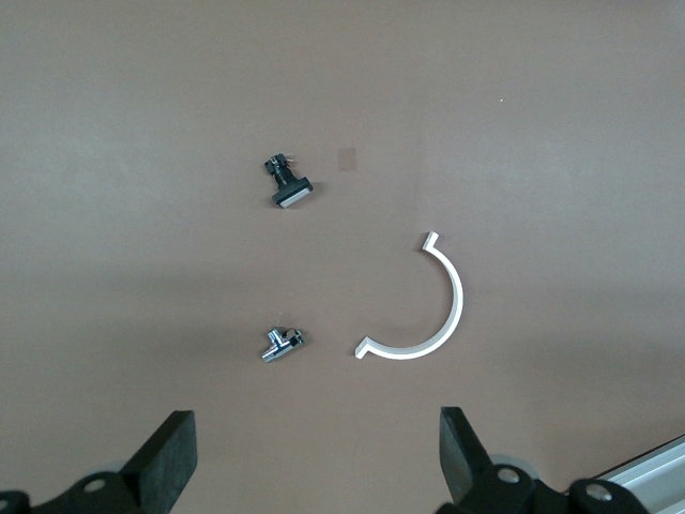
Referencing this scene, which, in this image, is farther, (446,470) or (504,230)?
(504,230)

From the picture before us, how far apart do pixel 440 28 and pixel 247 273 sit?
40.5 centimetres

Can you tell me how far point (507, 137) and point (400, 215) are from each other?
173 millimetres

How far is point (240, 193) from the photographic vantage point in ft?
1.800

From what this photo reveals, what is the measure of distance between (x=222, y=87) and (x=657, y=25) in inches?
22.15

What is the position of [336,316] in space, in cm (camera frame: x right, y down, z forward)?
(-1.3, 7.4, 56.5)

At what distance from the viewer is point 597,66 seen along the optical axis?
532 mm

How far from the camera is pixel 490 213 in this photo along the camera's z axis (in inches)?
21.69

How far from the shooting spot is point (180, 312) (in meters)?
0.565

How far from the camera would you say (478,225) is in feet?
1.813

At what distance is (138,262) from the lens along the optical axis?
0.558 metres

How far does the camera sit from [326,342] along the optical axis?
22.39 inches

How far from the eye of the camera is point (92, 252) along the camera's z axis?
1.827 feet

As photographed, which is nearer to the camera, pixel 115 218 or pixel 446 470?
pixel 446 470

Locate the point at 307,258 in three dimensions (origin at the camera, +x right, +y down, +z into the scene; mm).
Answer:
(-51, -4, 557)

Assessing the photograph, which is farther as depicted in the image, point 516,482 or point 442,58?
point 442,58

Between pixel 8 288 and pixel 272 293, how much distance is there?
0.362 metres
